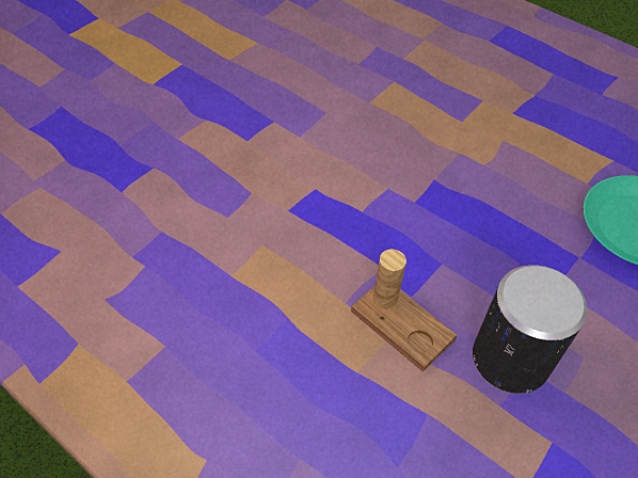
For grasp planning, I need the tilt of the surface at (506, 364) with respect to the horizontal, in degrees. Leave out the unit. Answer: 90
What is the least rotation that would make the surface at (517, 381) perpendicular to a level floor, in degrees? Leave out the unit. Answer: 0
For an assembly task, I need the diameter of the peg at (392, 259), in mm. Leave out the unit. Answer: 25
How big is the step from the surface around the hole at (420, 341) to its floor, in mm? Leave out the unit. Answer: 5
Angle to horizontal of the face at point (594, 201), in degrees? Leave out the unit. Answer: 30
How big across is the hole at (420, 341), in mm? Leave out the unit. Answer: 25
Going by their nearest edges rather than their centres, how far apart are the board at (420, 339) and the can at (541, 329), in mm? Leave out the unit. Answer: 18
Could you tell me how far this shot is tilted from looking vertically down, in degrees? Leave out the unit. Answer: 37
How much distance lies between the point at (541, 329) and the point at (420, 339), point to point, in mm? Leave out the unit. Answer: 138
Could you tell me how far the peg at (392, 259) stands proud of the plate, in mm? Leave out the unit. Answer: 67
